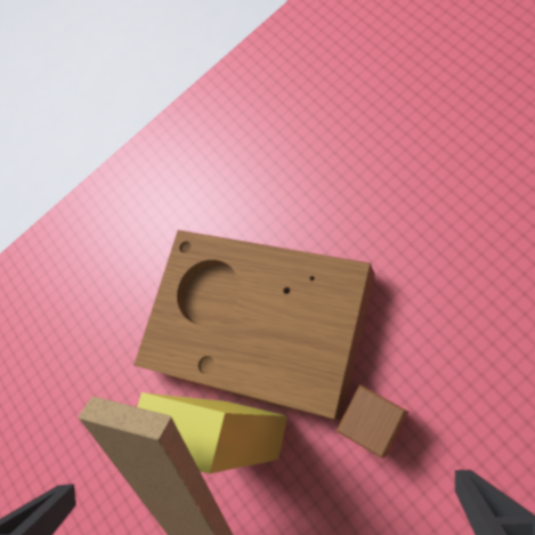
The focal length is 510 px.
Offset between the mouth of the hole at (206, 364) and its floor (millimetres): 4
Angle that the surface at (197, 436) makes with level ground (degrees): 0
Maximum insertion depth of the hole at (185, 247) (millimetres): 4
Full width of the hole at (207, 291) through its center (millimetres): 50
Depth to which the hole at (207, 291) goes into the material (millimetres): 12
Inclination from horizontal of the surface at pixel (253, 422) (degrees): 90
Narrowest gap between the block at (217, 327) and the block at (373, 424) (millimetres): 5
